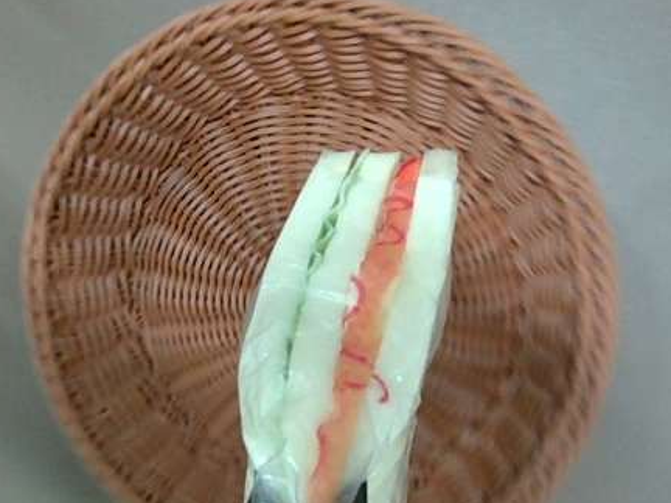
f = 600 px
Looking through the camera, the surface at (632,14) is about 29.1 centimetres away.
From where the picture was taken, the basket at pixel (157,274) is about 34.6 centimetres away.
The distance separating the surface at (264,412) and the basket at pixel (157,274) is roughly 22.4 centimetres.
